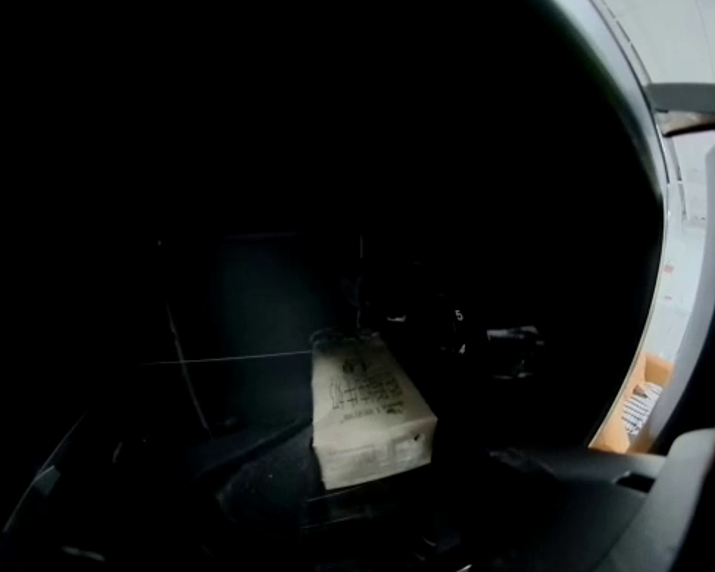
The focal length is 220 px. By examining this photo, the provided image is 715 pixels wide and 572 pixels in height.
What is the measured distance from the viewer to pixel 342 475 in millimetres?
76

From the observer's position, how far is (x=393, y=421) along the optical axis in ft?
0.276

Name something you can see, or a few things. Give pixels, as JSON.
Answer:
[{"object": "pale printed carton", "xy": [367, 418]}]

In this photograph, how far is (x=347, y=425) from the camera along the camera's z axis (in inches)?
3.29

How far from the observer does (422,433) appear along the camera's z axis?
0.083m
